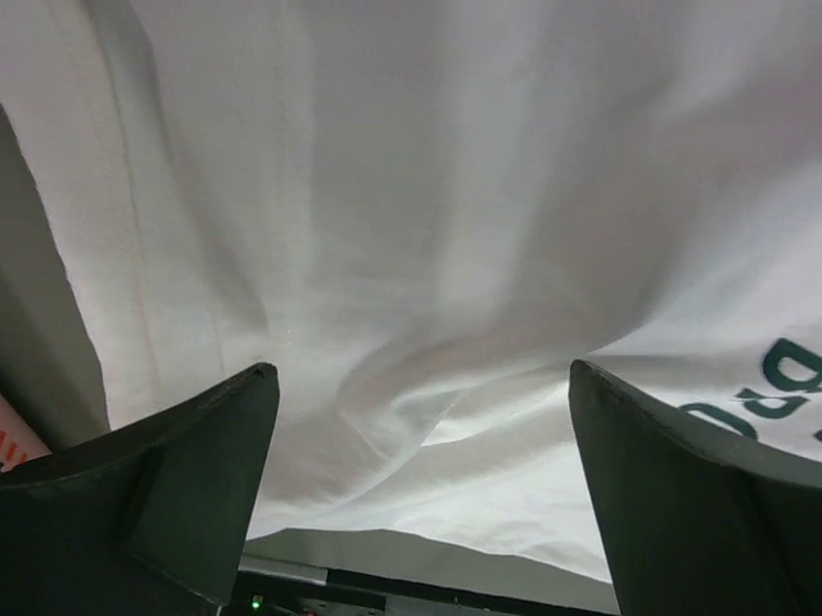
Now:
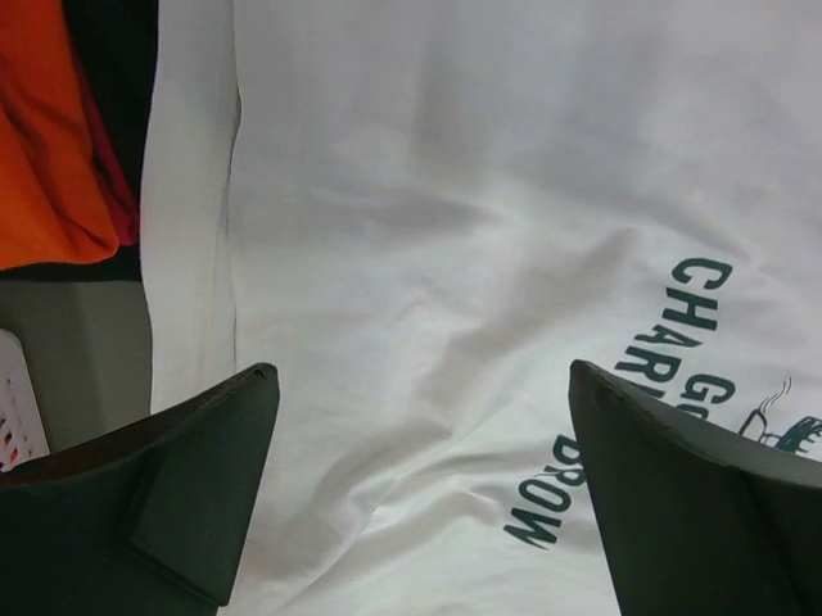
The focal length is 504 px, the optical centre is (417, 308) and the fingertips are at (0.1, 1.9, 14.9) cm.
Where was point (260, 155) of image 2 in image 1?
out of view
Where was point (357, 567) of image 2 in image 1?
[402, 488]
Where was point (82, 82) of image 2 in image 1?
out of view
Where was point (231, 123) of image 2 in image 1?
out of view
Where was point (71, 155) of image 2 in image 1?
out of view
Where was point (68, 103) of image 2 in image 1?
out of view
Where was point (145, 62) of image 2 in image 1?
out of view
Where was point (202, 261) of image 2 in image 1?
out of view
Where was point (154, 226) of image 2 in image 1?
out of view
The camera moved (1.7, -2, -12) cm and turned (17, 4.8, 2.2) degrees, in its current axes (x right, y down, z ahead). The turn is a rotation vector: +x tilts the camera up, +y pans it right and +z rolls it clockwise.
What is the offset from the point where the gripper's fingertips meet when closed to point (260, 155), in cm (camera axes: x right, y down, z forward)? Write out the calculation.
In image 1: out of view, so can't triangulate
Estimated depth ~ 18.3 cm
Right of the camera = (x - centre x) * depth / focal length = (260 - 417) * 18.3 / 504 = -5.7 cm
Down from the camera = (y - centre y) * depth / focal length = (155 - 308) * 18.3 / 504 = -5.6 cm
Offset = (right, down, depth) - fingertips = (-5.7, -5.6, 18.3) - (0.1, 1.9, 14.9) = (-5.8, -7.5, 3.4) cm
Between the fingers? no
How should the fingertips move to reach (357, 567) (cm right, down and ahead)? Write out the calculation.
In image 1: (402, 488)
Lens distortion: small
Corrected for the turn = (402, 488) rotated by (-17, -4.8, -2.2) degrees = (364, 686)
Shift in y = 686 - 567 = 119 px
Pixels from centre = 686 - 308 = 378 px
Depth = (focal length * move down - pixels from centre * move ahead) / shift = (504 * (-2) - 378 * (-12)) / 119 = (-1008 - (-4536)) / 119 = 3528 / 119 = 29.6 cm
Right of the camera ~ -3.6 cm
Down from the camera ~ 15.3 cm
Offset = (right, down, depth) - fingertips = (-3.6, 15.3, 29.6) - (0.1, 1.9, 14.9) = (-3.7, 13.4, 14.7) cm
Between the fingers? no
